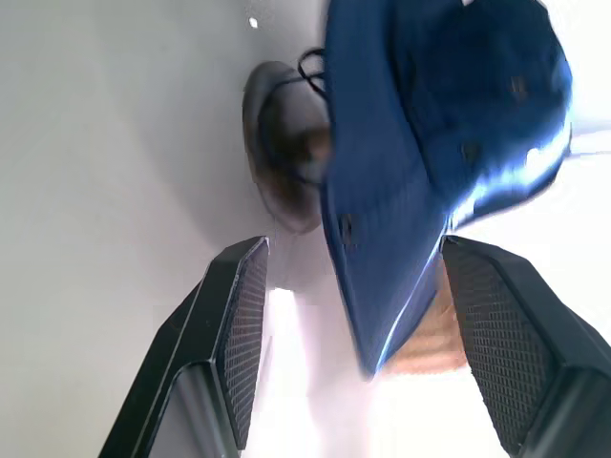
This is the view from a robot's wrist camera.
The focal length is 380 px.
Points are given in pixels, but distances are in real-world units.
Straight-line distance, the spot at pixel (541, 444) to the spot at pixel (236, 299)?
around 2.3 inches
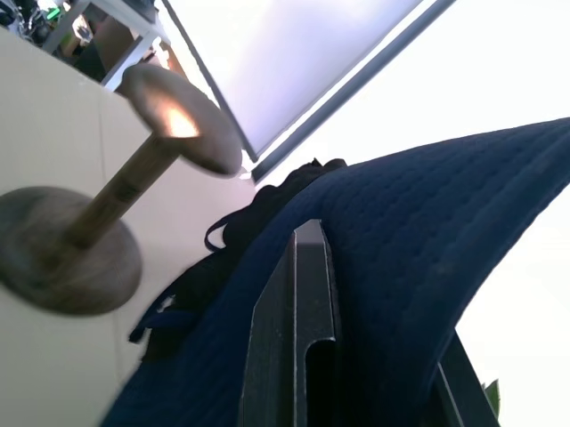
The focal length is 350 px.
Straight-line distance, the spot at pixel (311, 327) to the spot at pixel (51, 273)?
around 11.6 inches
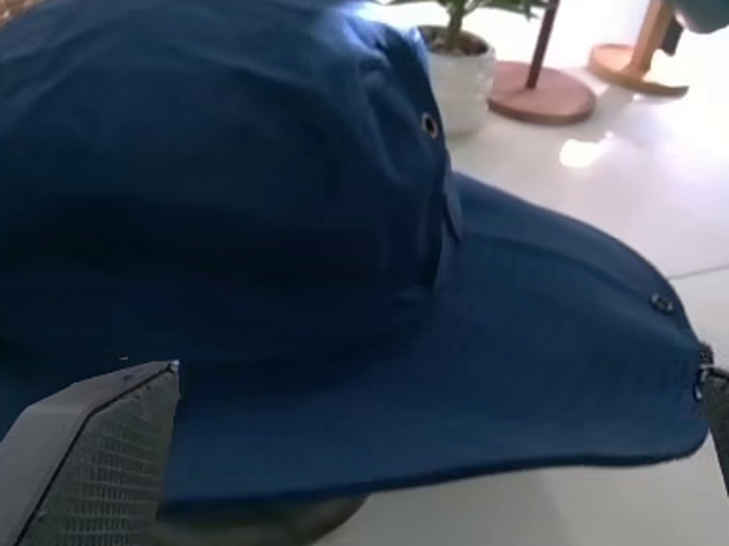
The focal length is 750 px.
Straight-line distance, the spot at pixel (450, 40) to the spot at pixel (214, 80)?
around 19.5 inches
